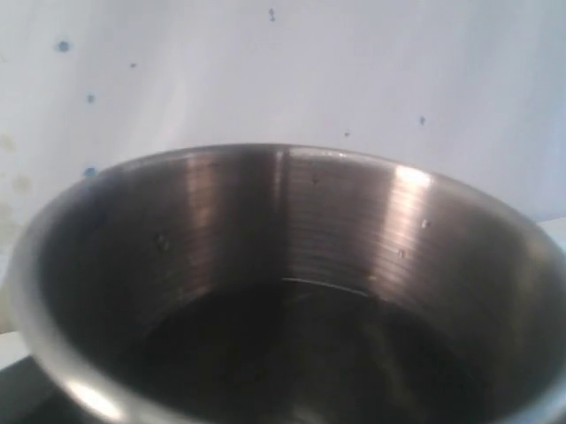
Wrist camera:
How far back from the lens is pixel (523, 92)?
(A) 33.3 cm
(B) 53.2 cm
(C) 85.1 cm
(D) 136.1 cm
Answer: B
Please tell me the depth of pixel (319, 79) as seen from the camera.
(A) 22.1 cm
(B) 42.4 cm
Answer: B
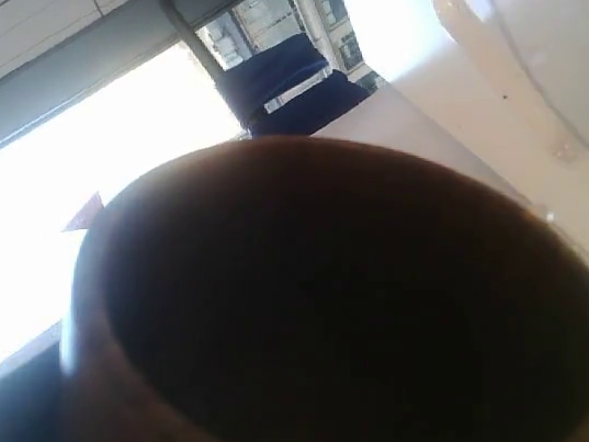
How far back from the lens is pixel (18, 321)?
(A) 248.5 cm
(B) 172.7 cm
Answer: A
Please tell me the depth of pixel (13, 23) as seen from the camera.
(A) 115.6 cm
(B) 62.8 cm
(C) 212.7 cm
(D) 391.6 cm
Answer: C
